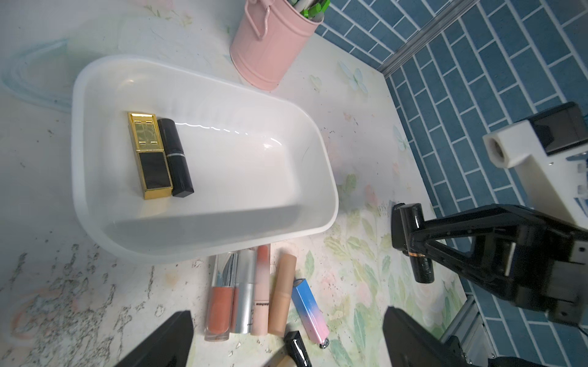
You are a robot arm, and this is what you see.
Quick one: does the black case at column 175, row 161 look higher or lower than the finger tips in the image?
Higher.
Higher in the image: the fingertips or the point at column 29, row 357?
The fingertips.
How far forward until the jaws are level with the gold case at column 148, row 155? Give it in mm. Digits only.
124
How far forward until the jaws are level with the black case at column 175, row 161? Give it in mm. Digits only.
134
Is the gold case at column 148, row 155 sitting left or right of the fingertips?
left
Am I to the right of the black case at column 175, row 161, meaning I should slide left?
Yes.
